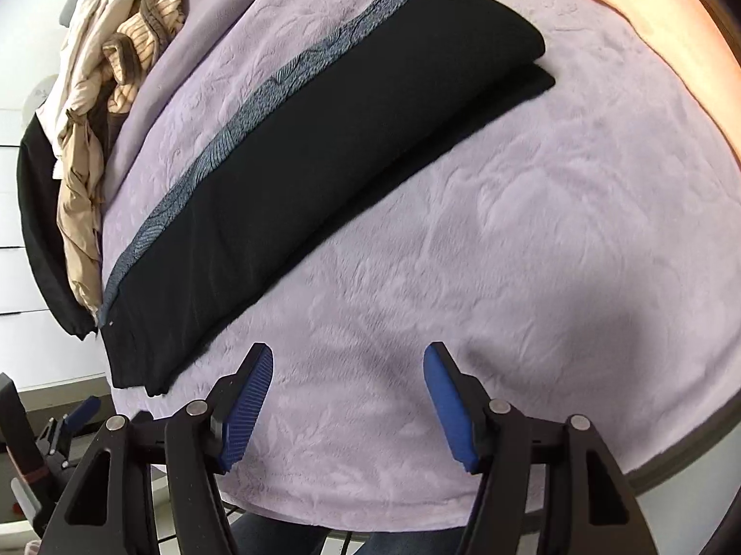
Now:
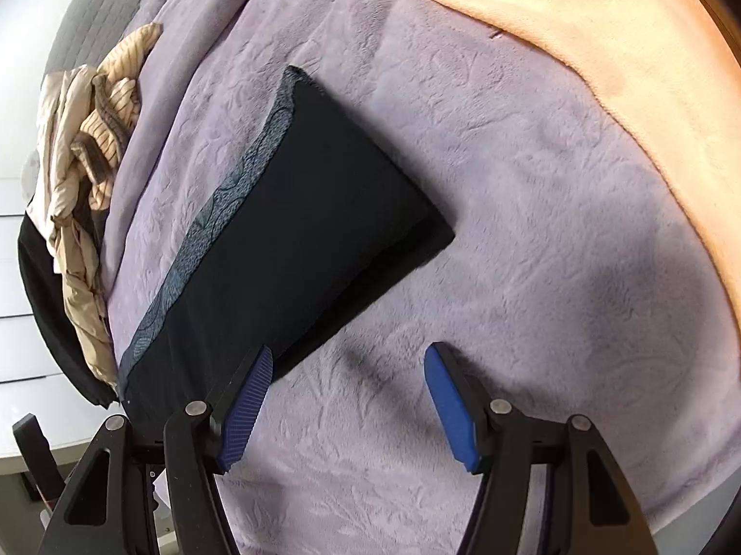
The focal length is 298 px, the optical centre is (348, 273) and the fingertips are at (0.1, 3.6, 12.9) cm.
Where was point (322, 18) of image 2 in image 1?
out of view
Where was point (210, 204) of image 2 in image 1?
[293, 63]
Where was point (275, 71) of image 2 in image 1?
out of view
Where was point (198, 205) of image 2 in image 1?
[270, 71]
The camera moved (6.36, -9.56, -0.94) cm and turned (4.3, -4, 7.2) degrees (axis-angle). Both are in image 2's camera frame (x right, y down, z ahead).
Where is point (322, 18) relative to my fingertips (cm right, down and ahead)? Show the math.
Same point in image 1: out of view, so can't triangulate
Depth ≈ 15.1 cm
Right of the camera ≈ -1.8 cm
Down from the camera ≈ -17.9 cm
From the fingertips = (right, down, depth) − fingertips = (-1.8, -17.9, 15.1) − (0.1, 3.6, 12.9) = (-1.9, -21.5, 2.2) cm
Between the fingers? no
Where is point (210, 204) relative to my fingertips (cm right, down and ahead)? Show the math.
Same point in image 1: (293, 63)
Lens distortion: too large to triangulate
Depth ≈ 22.2 cm
Right of the camera ≈ -11.3 cm
Down from the camera ≈ -5.6 cm
From the fingertips = (right, down, depth) − fingertips = (-11.3, -5.6, 22.2) − (0.1, 3.6, 12.9) = (-11.4, -9.2, 9.3) cm
Between the fingers? no
